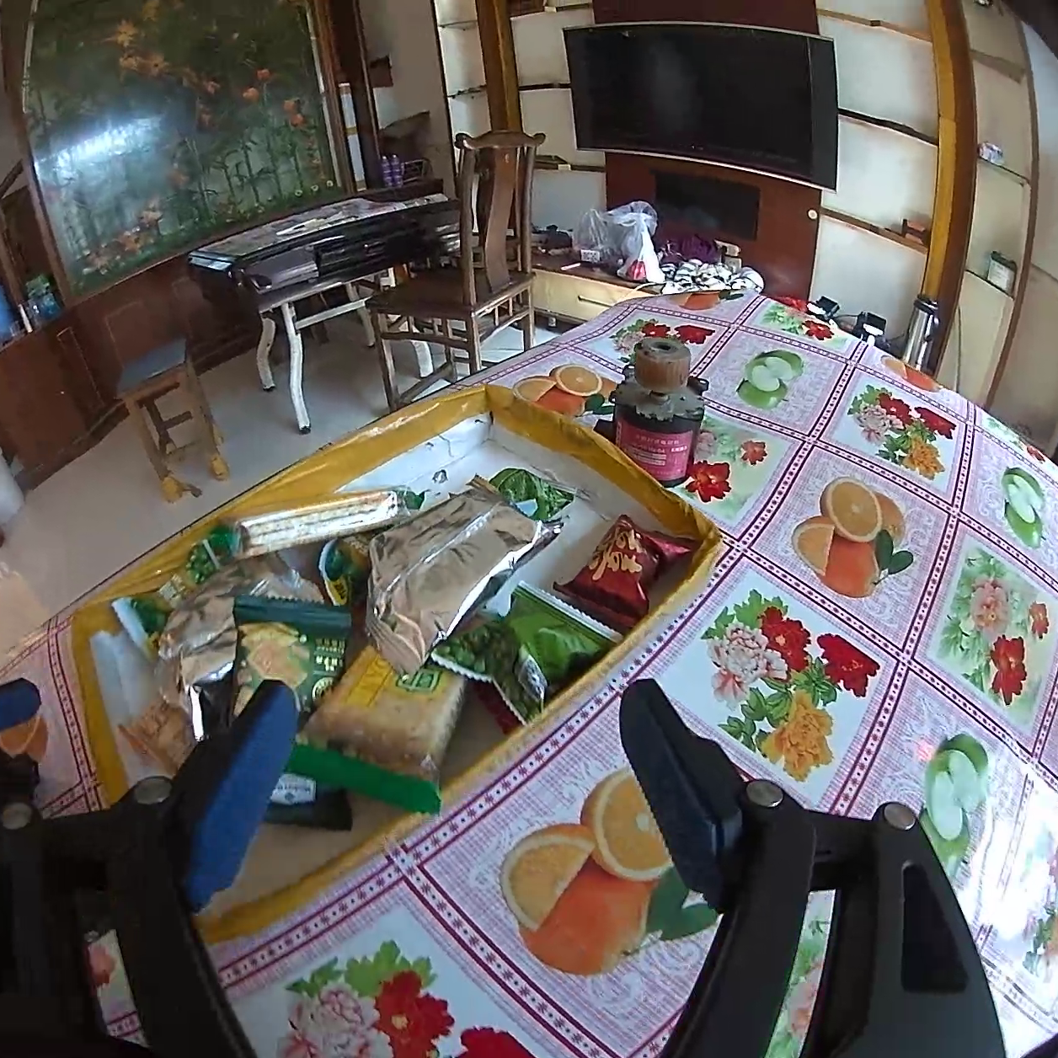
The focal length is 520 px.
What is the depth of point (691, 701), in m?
0.211
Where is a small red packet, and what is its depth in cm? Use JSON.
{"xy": [612, 586], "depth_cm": 23.0}
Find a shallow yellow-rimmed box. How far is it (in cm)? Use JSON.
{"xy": [435, 446], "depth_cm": 32.4}
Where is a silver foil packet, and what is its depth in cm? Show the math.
Pixel: (444, 559)
Edges: (367, 631), (504, 498)
Span in pixels = sqrt((504 - 367)^2 + (631 - 498)^2) = 191 px
Actual span ≈ 8.7 cm
Distance = focal length * actual span / span in pixels = 520 * 8.7 / 191 = 23.7 cm
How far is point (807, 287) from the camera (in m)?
1.596
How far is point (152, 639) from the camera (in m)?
0.240
